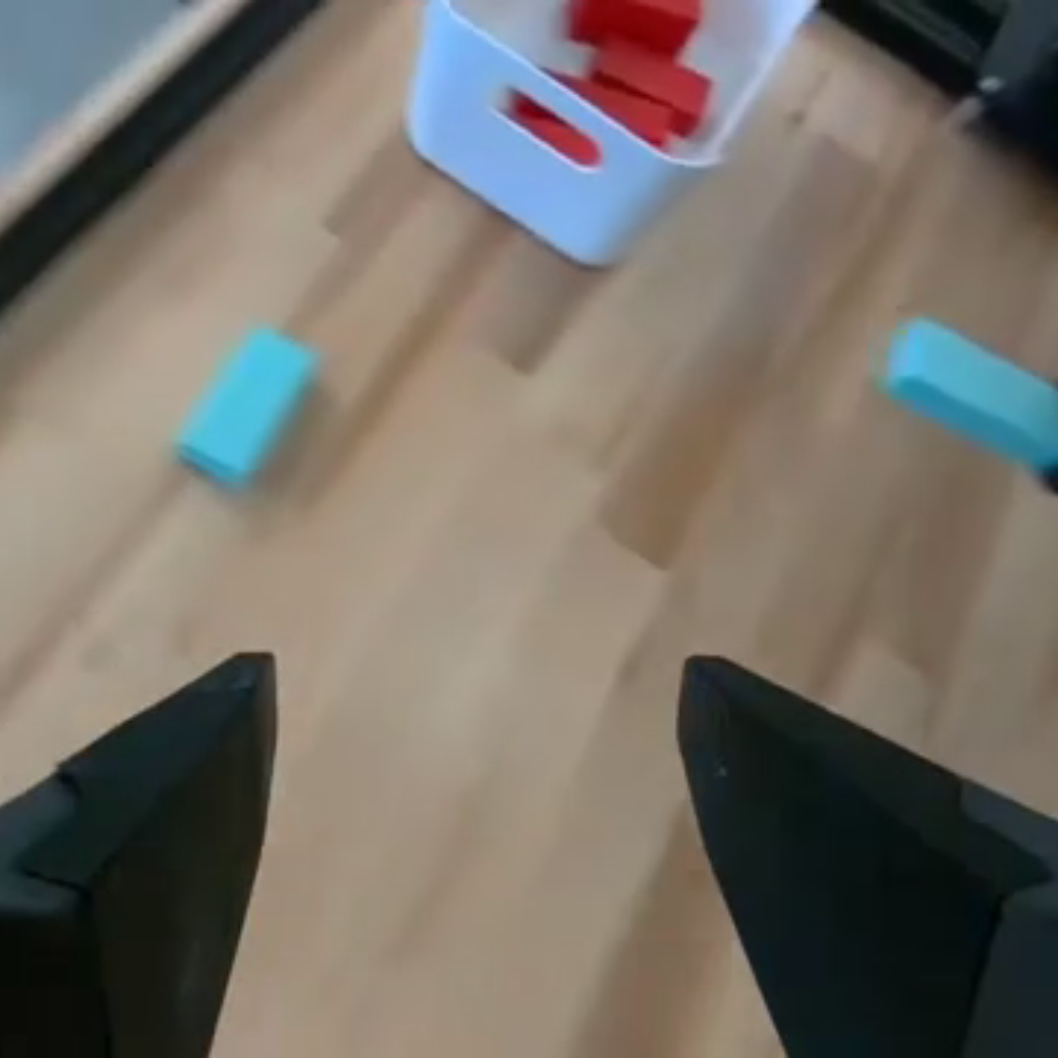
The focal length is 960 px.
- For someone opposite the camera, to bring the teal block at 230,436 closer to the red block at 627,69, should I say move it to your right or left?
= left
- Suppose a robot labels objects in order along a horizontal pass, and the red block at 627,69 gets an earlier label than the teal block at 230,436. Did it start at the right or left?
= right
